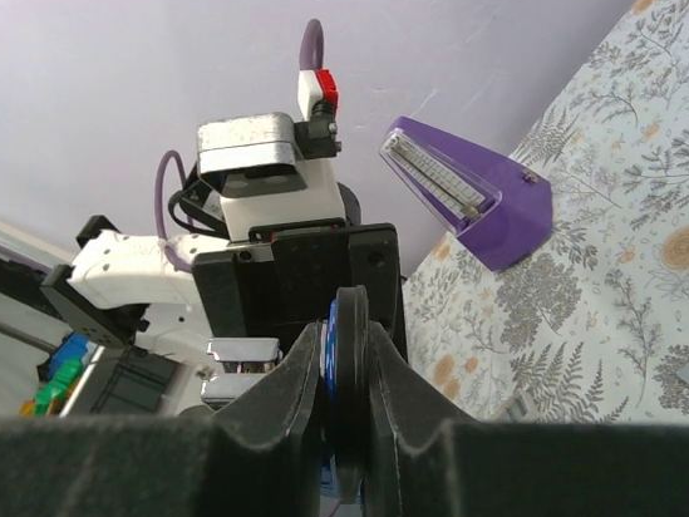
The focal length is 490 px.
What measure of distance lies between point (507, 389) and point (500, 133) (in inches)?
16.81

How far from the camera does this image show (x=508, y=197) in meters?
0.537

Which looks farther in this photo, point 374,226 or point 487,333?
point 487,333

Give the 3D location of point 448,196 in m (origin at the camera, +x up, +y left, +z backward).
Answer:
(0.070, -0.118, -0.559)

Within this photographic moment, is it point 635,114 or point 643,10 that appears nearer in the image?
point 635,114

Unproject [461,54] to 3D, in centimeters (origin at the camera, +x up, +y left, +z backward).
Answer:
(28.8, -16.5, -69.8)

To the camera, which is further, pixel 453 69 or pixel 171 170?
pixel 171 170

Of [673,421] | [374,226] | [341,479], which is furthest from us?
[673,421]

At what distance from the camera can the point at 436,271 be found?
29.83 inches

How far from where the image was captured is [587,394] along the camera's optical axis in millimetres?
388

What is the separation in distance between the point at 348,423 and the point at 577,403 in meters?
0.361

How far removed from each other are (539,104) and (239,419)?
2.498ft

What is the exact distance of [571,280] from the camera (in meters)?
0.473

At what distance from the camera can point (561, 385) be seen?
41.7 centimetres

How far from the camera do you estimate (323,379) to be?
9.9 centimetres

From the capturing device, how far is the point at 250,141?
203 mm

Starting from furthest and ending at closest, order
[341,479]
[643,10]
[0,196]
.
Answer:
[0,196] > [643,10] > [341,479]

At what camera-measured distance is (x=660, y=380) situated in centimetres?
33.9

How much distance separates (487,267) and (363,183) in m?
0.282

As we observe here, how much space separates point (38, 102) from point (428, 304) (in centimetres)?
66.1

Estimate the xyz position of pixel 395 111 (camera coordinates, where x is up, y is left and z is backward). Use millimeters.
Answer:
(220, -77, -741)

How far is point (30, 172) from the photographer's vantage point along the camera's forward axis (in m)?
0.807

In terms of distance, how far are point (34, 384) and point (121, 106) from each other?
110.40 inches
